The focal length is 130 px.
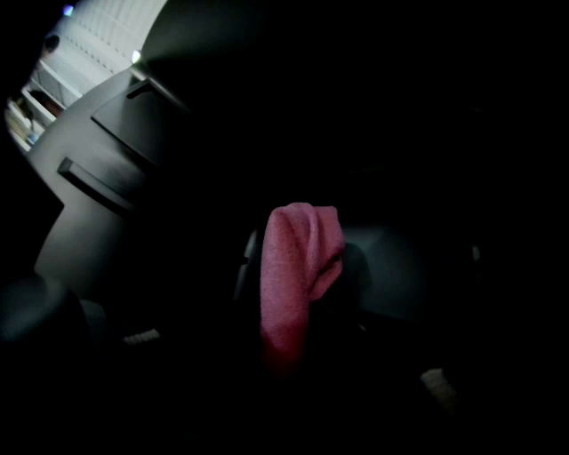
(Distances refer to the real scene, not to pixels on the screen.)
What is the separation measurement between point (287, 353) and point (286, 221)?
0.08m

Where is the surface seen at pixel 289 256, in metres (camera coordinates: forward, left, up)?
(0.078, -0.002, -0.016)

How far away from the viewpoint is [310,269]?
8.2 cm

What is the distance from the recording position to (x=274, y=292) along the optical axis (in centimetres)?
7.1

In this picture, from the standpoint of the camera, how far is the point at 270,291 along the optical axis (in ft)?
0.24

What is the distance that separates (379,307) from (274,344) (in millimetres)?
83

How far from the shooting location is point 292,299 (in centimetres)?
6.9

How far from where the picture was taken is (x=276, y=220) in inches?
3.40

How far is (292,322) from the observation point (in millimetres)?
63

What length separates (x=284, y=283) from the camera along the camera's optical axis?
0.238 feet

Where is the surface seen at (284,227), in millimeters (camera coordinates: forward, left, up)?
(85, 1, 1)

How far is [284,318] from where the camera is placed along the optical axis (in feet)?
0.21

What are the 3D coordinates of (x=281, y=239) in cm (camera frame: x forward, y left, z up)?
(8.2, 0.3, -0.6)

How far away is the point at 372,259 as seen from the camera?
102mm
